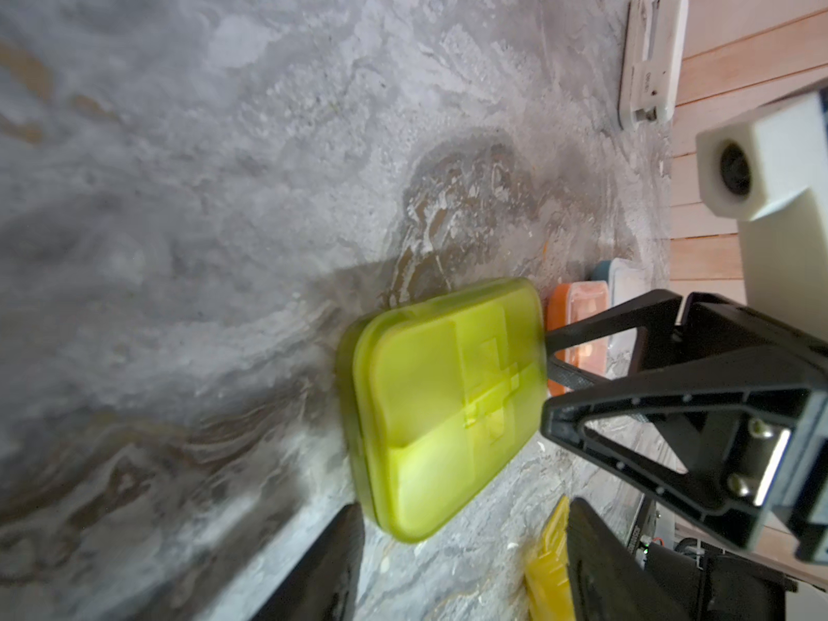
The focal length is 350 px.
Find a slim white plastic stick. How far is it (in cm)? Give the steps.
Location: (651, 59)
Edge pixels: (623, 60), (680, 68)
Span in pixels = sqrt((680 - 623)**2 + (68 - 60)**2) = 58 px
Physical span ~ 4.4 cm
Depth = focal length * physical span / span in pixels = 350 * 4.4 / 58 = 26.6 cm
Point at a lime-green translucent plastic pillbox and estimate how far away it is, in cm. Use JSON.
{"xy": [439, 409], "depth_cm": 11.1}
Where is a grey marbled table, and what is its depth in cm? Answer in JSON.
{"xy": [191, 214], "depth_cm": 7.6}
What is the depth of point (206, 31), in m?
0.076
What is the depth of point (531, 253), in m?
0.191
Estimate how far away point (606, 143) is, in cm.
27.1
